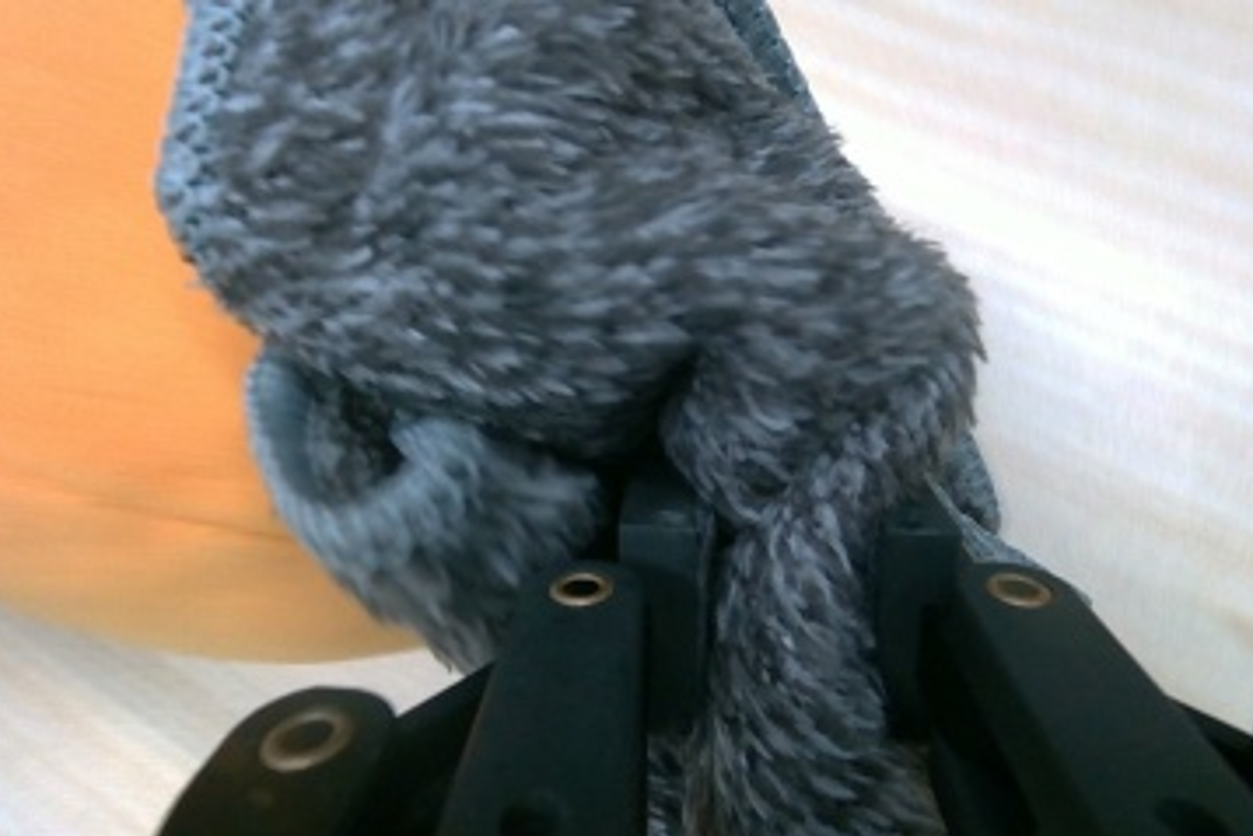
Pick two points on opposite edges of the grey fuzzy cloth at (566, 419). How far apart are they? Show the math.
True size ≈ 8.0 cm
Opposite edges: (253, 419), (967, 419)
Size in pixels = 967 - 253 = 714 px
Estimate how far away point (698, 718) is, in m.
0.080
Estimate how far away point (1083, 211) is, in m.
0.156
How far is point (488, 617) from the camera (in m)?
0.085
